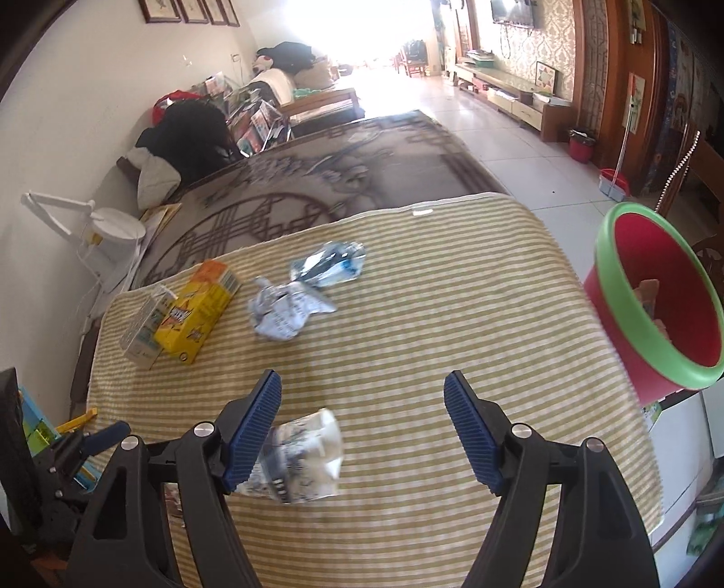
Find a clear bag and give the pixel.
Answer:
[327,265]

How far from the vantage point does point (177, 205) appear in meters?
0.558

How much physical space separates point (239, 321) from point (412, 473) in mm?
246

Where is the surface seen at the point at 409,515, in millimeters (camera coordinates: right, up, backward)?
(36, -161, -167)

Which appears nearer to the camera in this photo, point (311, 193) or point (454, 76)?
point (311, 193)

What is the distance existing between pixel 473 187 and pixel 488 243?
11.9 cm

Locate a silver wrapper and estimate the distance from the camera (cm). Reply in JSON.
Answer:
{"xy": [285, 310], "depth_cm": 24.3}

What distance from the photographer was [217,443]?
0.229 ft

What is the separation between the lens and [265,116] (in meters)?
1.321

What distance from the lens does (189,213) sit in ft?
1.700

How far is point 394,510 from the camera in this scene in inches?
6.76

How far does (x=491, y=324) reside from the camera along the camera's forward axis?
23.9cm

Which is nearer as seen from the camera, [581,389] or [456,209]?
[581,389]

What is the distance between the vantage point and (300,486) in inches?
6.89

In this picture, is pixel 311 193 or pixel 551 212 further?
pixel 551 212

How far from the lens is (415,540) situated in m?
0.153

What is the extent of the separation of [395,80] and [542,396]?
4858mm

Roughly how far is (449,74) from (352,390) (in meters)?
4.430

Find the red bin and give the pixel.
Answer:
[655,307]

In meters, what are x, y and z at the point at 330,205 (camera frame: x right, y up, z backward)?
(-0.047, 0.147, -0.390)
